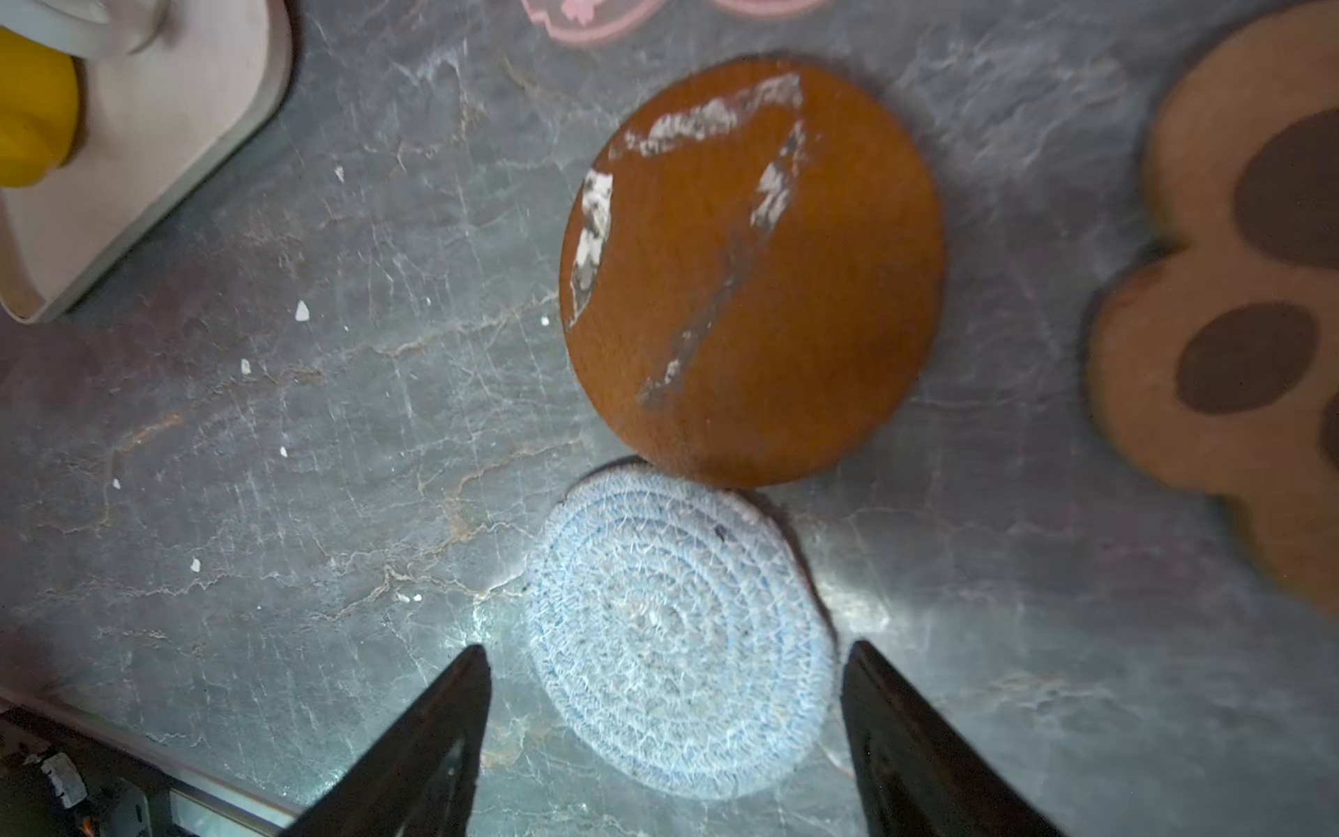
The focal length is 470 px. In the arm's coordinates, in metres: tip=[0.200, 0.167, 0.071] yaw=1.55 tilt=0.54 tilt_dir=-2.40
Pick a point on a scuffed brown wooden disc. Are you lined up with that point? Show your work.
Scuffed brown wooden disc: at (754, 277)
Going straight down, the gripper lands at: (726, 560)
Gap right in the image ~ 0.009 m
Gap up in the image ~ 0.080 m
Image right, in the arm's axes = (cos(yaw), sin(yaw)) = (cos(1.55), sin(1.55)) = (0.021, 1.000)
Image up, in the arm's axes = (-sin(yaw), cos(yaw)) = (-1.000, 0.021)
Move = gap right * image right + gap up * image up = 0.009 * (0.021, 1.000) + 0.080 * (-1.000, 0.021) = (-0.080, 0.011) m
Goal = tip + move = (0.200, 0.167) + (-0.080, 0.011) = (0.120, 0.178) m
Length of the move = sqrt((-0.080)**2 + 0.011**2) = 0.081 m
Lined up (within 0.02 m)? 0.081 >= 0.02, so no
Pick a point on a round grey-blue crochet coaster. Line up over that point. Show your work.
Round grey-blue crochet coaster: at (681, 580)
Going straight down, the gripper lands at: (726, 560)
Gap right in the image ~ -0.016 m
Gap up in the image ~ -0.009 m
Image right, in the arm's axes = (cos(yaw), sin(yaw)) = (cos(1.55), sin(1.55)) = (0.021, 1.000)
Image up, in the arm's axes = (-sin(yaw), cos(yaw)) = (-1.000, 0.021)
Move = gap right * image right + gap up * image up = -0.016 * (0.021, 1.000) + (-0.009) * (-1.000, 0.021) = (0.009, -0.016) m
Goal = tip + move = (0.200, 0.167) + (0.009, -0.016) = (0.209, 0.151) m
Length of the move = sqrt(0.009**2 + (-0.016)**2) = 0.018 m
Lined up before moving (within 0.02 m)? 0.018 < 0.02, so yes
